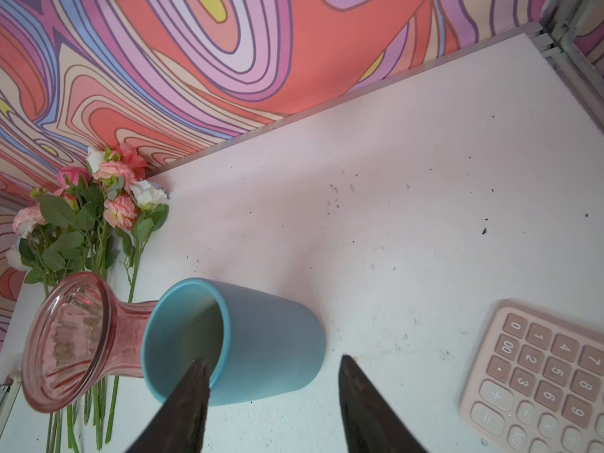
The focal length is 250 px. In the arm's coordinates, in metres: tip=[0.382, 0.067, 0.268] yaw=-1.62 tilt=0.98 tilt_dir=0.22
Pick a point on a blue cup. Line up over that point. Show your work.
Blue cup: pixel (256, 335)
Going straight down, the gripper lands at: (348, 364)
Error right in the picture: about -0.039 m
Error up in the picture: about 0.017 m
Picture right, in the arm's axes = (cos(yaw), sin(yaw)) = (cos(-1.62), sin(-1.62)) = (-0.049, -0.999)
Picture up, in the arm's axes = (-sin(yaw), cos(yaw)) = (0.999, -0.049)
Move = error right * picture right + error up * picture up = -0.039 * (-0.049, -0.999) + 0.017 * (0.999, -0.049) = (0.019, 0.038) m
Goal = tip + move = (0.382, 0.067) + (0.019, 0.038) = (0.401, 0.105) m
Distance to move = sqrt(0.019^2 + 0.038^2) = 0.042 m
Lined up already (within 0.02 m)? 0.042 >= 0.02, so no
